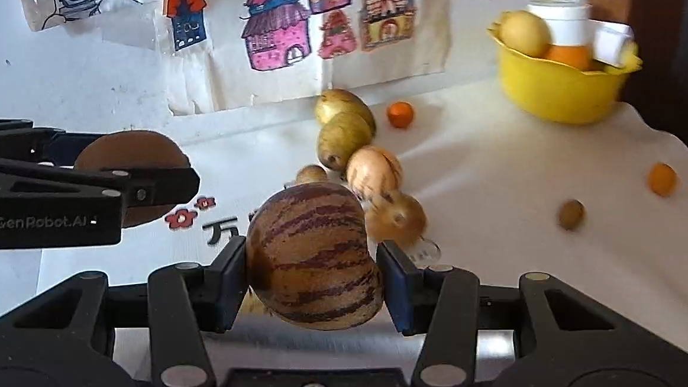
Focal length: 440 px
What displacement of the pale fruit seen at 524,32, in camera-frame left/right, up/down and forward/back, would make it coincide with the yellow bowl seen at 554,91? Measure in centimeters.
4.1 centimeters to the right, 6.5 centimeters down, 0.8 centimeters forward

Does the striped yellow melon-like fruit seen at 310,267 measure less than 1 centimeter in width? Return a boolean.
false

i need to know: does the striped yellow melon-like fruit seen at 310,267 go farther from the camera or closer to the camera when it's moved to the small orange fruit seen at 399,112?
farther

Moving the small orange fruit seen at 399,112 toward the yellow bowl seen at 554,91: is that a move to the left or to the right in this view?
right

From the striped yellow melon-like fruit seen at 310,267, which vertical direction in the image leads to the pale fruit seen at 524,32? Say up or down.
up

